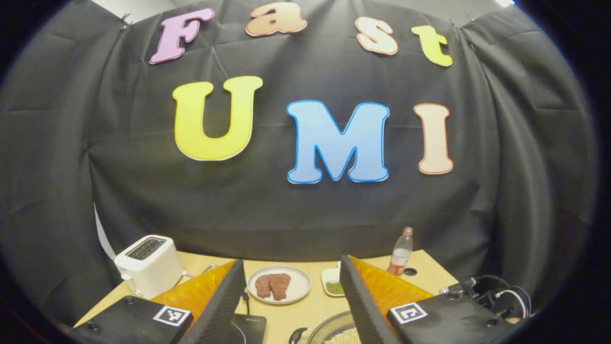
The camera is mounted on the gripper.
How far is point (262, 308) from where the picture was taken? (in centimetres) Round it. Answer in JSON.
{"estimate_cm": 49}
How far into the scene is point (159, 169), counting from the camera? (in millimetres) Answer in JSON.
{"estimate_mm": 674}
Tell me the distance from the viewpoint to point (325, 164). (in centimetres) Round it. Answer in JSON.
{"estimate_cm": 73}
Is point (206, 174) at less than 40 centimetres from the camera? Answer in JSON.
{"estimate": false}
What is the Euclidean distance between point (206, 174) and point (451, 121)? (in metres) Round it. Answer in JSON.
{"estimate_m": 1.05}
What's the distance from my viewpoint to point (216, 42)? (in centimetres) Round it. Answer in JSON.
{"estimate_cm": 63}
